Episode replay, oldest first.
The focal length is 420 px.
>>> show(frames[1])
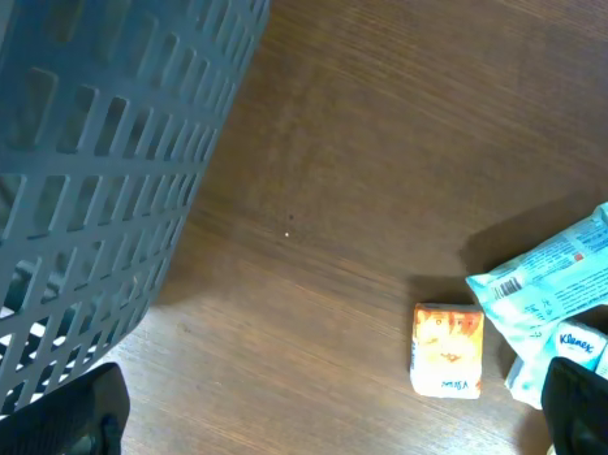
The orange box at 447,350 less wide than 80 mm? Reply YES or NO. YES
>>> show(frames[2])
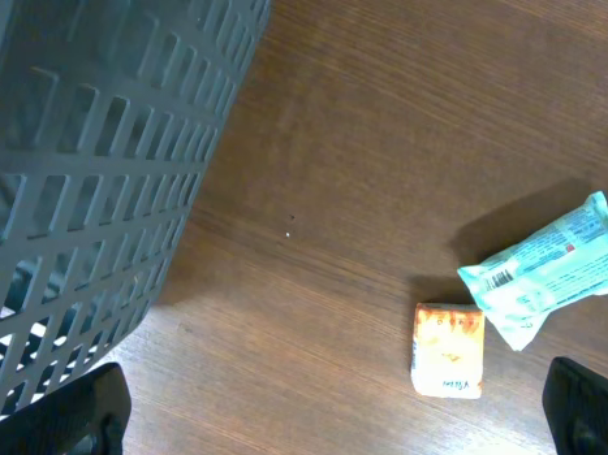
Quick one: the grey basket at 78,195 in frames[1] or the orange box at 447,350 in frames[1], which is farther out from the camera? the orange box
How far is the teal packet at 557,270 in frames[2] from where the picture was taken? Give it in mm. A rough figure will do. around 317 mm
